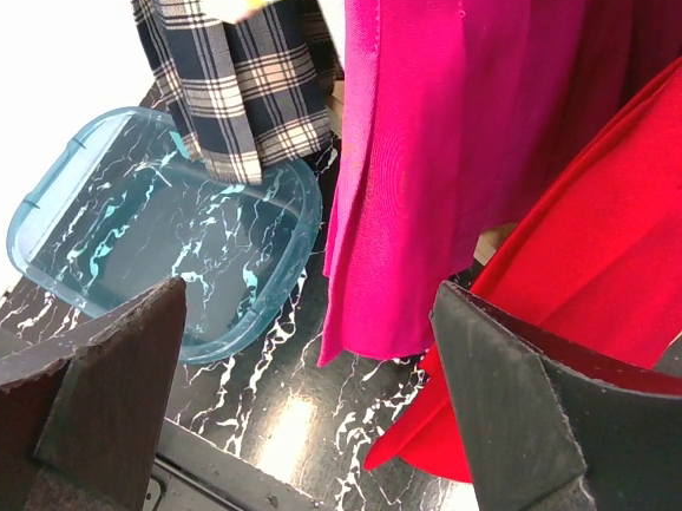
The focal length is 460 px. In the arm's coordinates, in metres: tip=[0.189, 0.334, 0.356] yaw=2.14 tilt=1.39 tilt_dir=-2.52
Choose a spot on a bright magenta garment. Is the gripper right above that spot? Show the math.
Bright magenta garment: at (494, 56)
Where the gripper would land: (405, 424)
Offset right in the image ≈ 0.084 m
Offset up in the image ≈ 0.126 m
Image right, in the arm's axes = (cos(yaw), sin(yaw)) = (cos(2.14), sin(2.14)) = (-0.539, 0.842)
Image up, in the arm's axes = (-sin(yaw), cos(yaw)) = (-0.842, -0.539)
Move = offset right · image right + offset up · image up = 0.084 · (-0.539, 0.842) + 0.126 · (-0.842, -0.539) = (-0.151, 0.003) m
Goal = tip + move = (0.189, 0.334) + (-0.151, 0.003) = (0.038, 0.337) m
Distance to move = √((-0.151)² + 0.003²) = 0.151 m
Lined up (within 0.02 m)? 0.151 ≥ 0.02, so no
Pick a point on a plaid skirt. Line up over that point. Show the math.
Plaid skirt: at (246, 86)
Where the gripper would land: (405, 424)
Offset right in the image ≈ -0.086 m
Offset up in the image ≈ 0.240 m
Image right, in the arm's axes = (cos(yaw), sin(yaw)) = (cos(2.14), sin(2.14)) = (-0.539, 0.842)
Image up, in the arm's axes = (-sin(yaw), cos(yaw)) = (-0.842, -0.539)
Move = offset right · image right + offset up · image up = -0.086 · (-0.539, 0.842) + 0.240 · (-0.842, -0.539) = (-0.156, -0.202) m
Goal = tip + move = (0.189, 0.334) + (-0.156, -0.202) = (0.033, 0.132) m
Distance to move = √((-0.156)² + (-0.202)²) = 0.255 m
Lined up already (within 0.02 m)? 0.255 ≥ 0.02, so no
